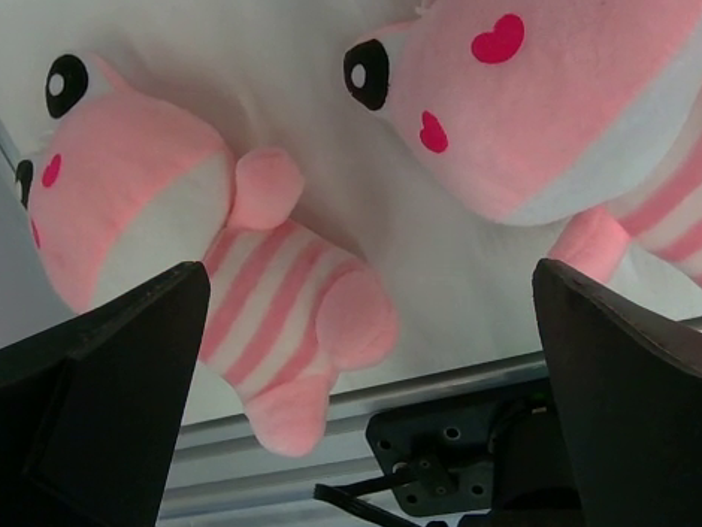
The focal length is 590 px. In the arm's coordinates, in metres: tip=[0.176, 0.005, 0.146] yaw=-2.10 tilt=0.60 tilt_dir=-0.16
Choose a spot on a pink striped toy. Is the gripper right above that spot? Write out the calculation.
Pink striped toy: pixel (136, 188)
Where the gripper would land: (440, 154)
Gap right in the picture ≈ -0.108 m
Gap up in the picture ≈ 0.000 m
Picture right, in the arm's axes = (cos(yaw), sin(yaw)) = (cos(-2.10), sin(-2.10)) = (-0.505, -0.863)
Picture up, in the arm's axes = (-sin(yaw), cos(yaw)) = (0.863, -0.505)
Move = gap right × picture right + gap up × picture up = -0.108 × (-0.505, -0.863) + 0.000 × (0.863, -0.505) = (0.055, 0.093) m
Target = tip + move = (0.176, 0.005) + (0.055, 0.093) = (0.231, 0.098) m
Distance to move = √(0.055² + 0.093²) = 0.108 m
Lined up (within 0.02 m)? 0.108 ≥ 0.02, so no
